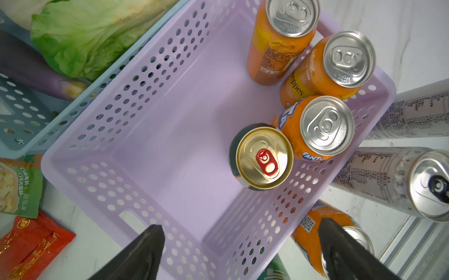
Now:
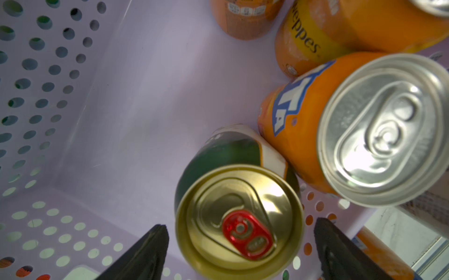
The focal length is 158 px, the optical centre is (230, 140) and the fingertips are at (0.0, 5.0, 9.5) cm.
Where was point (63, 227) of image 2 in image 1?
[118, 183]
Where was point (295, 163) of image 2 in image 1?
[290, 138]
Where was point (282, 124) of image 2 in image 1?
[284, 121]
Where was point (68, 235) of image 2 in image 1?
[121, 189]
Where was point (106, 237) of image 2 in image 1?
[143, 199]
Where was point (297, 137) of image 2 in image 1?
[292, 124]
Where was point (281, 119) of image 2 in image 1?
[284, 119]
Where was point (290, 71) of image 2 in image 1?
[287, 105]
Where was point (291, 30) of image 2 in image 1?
[290, 84]
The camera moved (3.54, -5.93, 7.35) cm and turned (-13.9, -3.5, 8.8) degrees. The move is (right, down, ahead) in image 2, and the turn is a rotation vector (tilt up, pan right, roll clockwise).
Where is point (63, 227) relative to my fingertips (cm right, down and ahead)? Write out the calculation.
Match in image 1: (118, 183)
Lens distortion: small
With the camera's turn undone = (118, 183) rotated by (13.9, 3.5, -8.8) degrees = (141, 157)
Parallax in x = 141 - 63 = 78 px
Pixels from centre = 141 - 230 = -89 px
Depth = (focal length * move right - pixels from centre * move ahead) / parallax = (158 * 3.54 - (-89) * 7.35) / 78 = (559.32 - (-654.15)) / 78 = 1213.47 / 78 = 15.6 cm
Right of the camera ~ -16.6 cm
Down from the camera ~ 8.1 cm
From the fingertips = (right, down, depth) - fingertips = (-16.6, 8.1, 15.6) - (0.0, 5.0, 9.5) = (-16.6, 3.1, 6.1) cm
Would closing now pinch that exact spot? no
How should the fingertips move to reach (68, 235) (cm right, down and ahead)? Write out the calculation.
Match in image 1: (121, 189)
Lens distortion: small
With the camera's turn undone = (121, 189) rotated by (13.9, 3.5, -8.8) degrees = (145, 162)
Parallax in x = 145 - 68 = 77 px
Pixels from centre = 145 - 230 = -85 px
Depth = (focal length * move right - pixels from centre * move ahead) / parallax = (158 * 3.54 - (-85) * 7.35) / 77 = (559.32 - (-624.75)) / 77 = 1184.07 / 77 = 15.4 cm
Right of the camera ~ -15.9 cm
Down from the camera ~ 8.8 cm
From the fingertips = (right, down, depth) - fingertips = (-15.9, 8.8, 15.4) - (0.0, 5.0, 9.5) = (-15.9, 3.8, 5.9) cm
Would closing now pinch that exact spot? no
